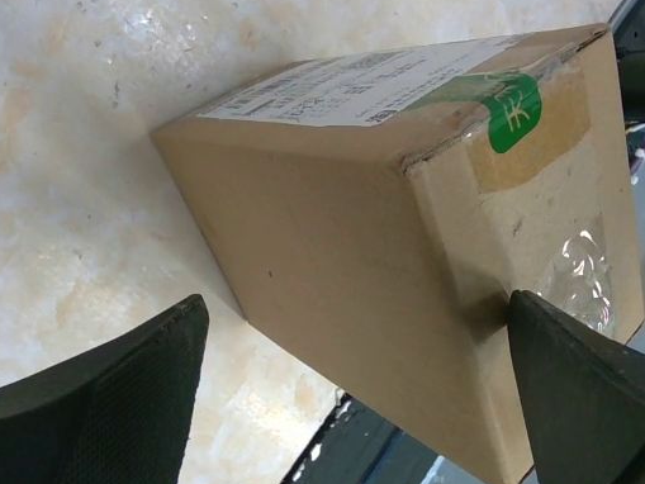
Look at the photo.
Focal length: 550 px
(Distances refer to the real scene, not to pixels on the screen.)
**Distance, the spot at pixel (415, 416) to the spot at pixel (542, 217)? Tell me briefly.**
About 0.085 m apart.

**What distance is the spot at pixel (423, 212) from the camera at? Tell me briefly.**
0.124 m from the camera.

**Is the spot at pixel (455, 338) less than 0.3 m away from where the picture was taken? (Y/N)**
Y

**What depth does the camera see the spot at pixel (415, 416) at? Answer in a sentence.**
The depth is 0.191 m.

